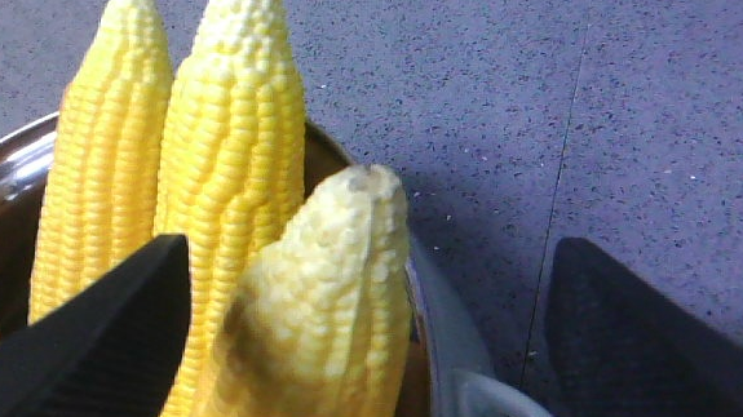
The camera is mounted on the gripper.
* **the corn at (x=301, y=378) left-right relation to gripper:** left
